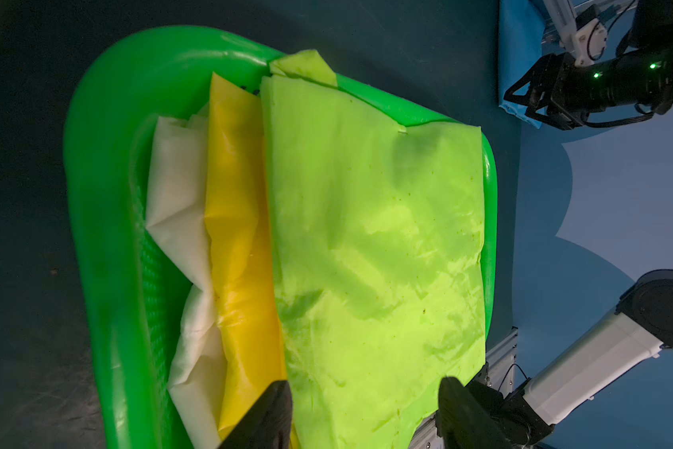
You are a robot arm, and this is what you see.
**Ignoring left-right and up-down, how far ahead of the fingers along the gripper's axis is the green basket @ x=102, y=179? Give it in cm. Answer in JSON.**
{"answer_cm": 3.6}

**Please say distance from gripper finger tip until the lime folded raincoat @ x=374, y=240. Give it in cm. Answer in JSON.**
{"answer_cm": 8.7}

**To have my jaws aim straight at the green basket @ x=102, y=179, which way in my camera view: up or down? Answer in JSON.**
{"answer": "up"}

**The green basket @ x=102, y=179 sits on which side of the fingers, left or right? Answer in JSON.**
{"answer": "left"}

